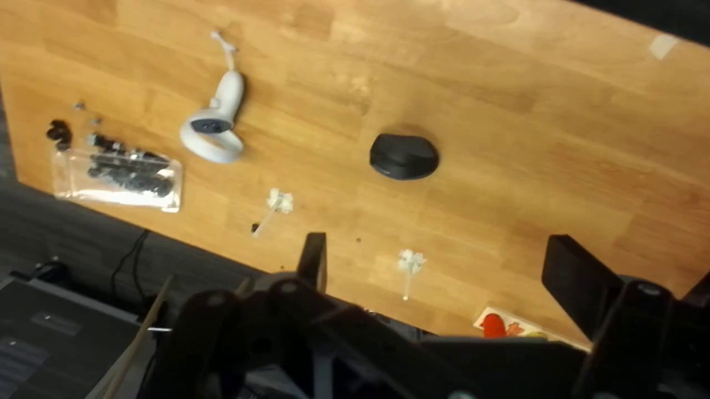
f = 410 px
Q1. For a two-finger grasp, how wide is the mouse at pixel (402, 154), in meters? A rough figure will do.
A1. 0.07m.

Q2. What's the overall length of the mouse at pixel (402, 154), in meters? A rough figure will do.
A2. 0.10m.

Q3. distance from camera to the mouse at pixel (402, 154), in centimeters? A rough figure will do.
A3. 60cm.

